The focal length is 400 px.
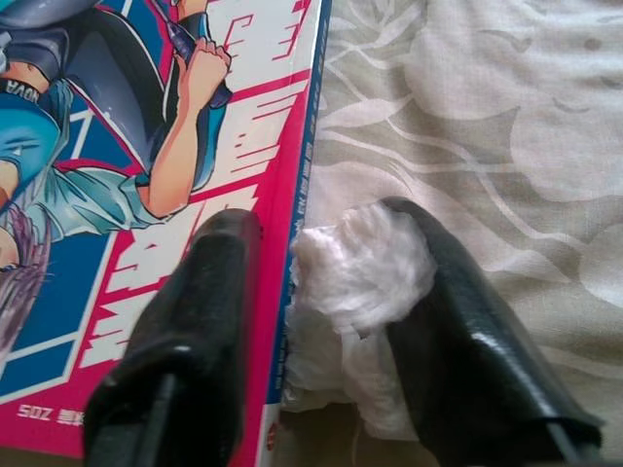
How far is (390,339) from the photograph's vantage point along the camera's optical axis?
0.08 metres

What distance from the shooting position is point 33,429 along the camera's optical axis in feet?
0.34

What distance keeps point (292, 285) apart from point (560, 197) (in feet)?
0.24

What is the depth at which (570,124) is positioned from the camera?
0.11 metres

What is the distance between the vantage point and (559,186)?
104 mm

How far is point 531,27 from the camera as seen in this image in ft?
0.42

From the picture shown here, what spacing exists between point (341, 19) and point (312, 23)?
0.057 feet

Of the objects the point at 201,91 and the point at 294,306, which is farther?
the point at 201,91

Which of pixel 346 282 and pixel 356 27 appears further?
pixel 356 27

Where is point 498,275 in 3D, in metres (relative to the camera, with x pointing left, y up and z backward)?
(-0.046, -0.012, -0.094)

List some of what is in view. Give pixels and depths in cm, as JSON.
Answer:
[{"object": "white crumpled wad", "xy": [365, 268], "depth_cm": 8.4}]

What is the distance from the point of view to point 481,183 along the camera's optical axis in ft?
0.36

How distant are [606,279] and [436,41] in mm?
92

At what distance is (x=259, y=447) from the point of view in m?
0.08

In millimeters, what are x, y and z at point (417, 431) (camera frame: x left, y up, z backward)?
(-20, -37, -71)

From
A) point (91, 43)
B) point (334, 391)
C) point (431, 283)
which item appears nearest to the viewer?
point (431, 283)

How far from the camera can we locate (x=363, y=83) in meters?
0.13
